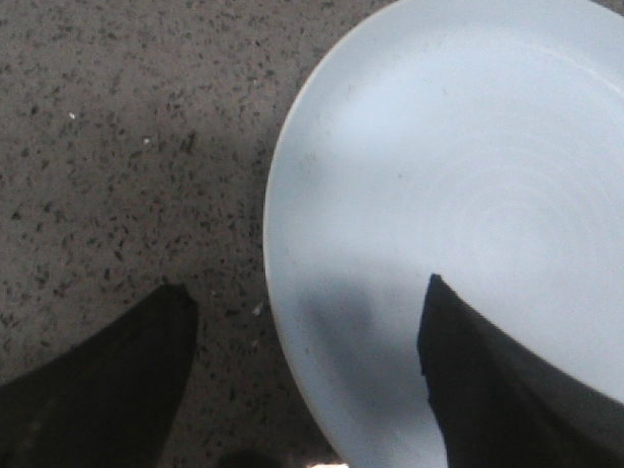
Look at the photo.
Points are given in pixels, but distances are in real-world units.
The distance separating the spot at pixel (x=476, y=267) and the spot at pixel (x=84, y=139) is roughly 5.5 inches.
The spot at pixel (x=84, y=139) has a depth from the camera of 6.4 inches.
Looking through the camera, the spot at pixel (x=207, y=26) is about 7.0 inches away.
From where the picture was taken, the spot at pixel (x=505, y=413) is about 3.1 inches away.
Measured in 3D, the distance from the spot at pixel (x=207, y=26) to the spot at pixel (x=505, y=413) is 6.2 inches.
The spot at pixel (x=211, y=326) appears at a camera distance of 6.2 inches.
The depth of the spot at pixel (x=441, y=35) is 7.0 inches.
